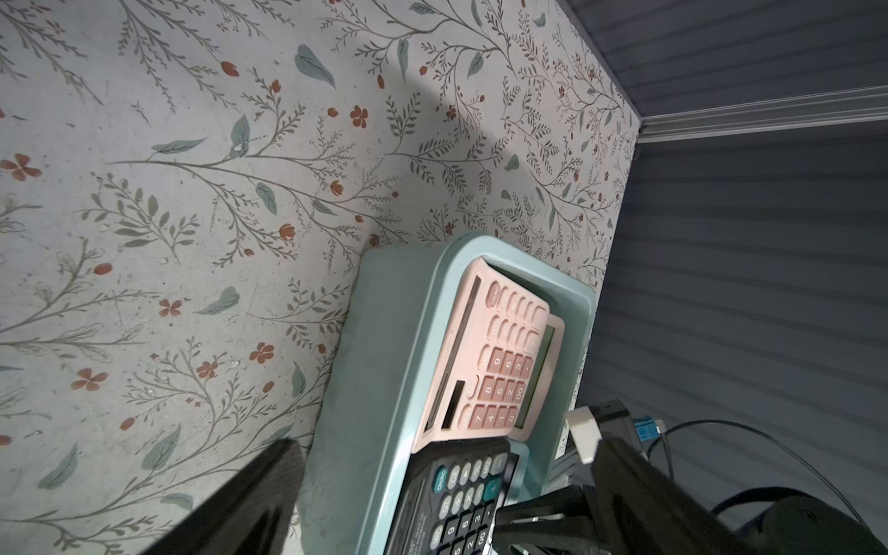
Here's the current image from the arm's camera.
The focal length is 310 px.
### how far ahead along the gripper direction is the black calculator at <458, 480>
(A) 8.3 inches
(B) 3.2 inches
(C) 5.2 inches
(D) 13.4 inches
(B)

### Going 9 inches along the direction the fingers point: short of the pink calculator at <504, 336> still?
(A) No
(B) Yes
(A)

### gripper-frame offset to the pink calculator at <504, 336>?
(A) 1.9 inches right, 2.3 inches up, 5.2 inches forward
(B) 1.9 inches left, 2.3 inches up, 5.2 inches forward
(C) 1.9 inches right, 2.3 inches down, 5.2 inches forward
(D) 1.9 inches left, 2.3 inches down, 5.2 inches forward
(C)

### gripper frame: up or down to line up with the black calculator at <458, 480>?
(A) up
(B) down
(B)

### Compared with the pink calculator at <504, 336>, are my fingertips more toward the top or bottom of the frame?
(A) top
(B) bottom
(B)

